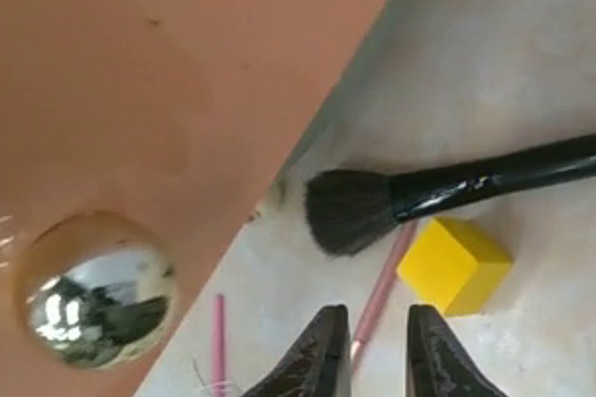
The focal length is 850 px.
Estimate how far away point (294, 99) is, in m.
0.14
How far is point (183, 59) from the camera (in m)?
0.12
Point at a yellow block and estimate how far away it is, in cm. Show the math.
Location: (455, 264)
Endpoints: (415, 240), (490, 291)
Size in the image = √((490 − 415)² + (291 − 240)²) = 91 px
Actual size ≈ 3.2 cm
Depth = focal length × actual size ÷ size in the image = 850 × 3.2 ÷ 91 = 29.9 cm
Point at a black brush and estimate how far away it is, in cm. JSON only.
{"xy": [357, 201], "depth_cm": 32.7}
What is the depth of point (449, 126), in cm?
32.3
